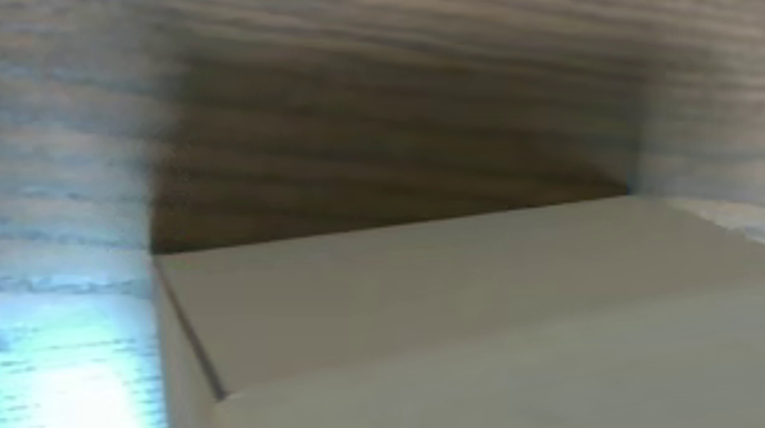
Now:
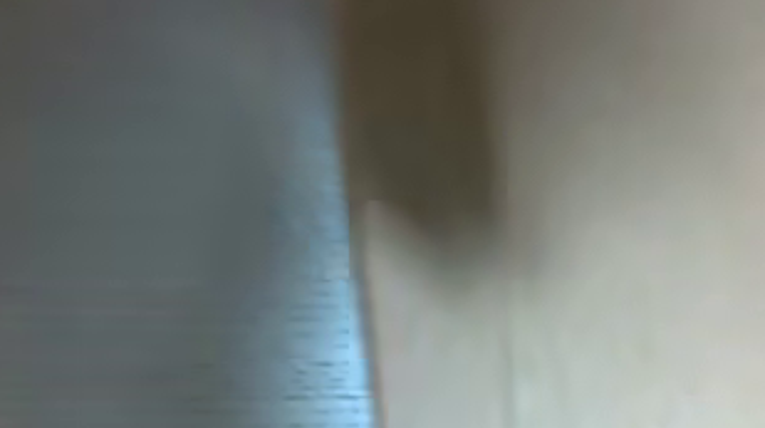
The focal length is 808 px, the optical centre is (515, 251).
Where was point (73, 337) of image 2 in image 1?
out of view
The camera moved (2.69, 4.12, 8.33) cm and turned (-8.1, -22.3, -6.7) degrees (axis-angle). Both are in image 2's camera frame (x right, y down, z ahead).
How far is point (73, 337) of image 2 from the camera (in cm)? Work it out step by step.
In image 1: out of view, so can't triangulate
Depth by eye ≈ 22.5 cm
